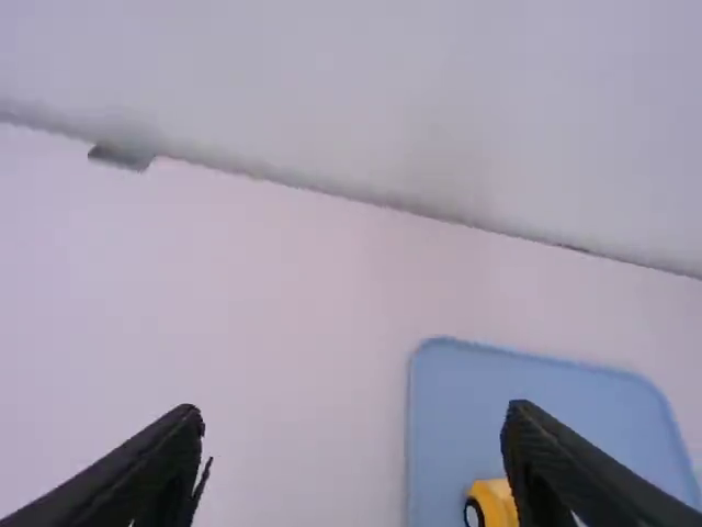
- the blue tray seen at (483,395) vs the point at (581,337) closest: The blue tray seen at (483,395)
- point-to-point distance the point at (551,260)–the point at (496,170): 13.9 cm
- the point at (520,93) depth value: 42.2 cm
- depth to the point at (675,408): 44.1 cm
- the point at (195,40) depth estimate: 41.5 cm
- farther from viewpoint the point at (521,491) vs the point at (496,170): The point at (496,170)
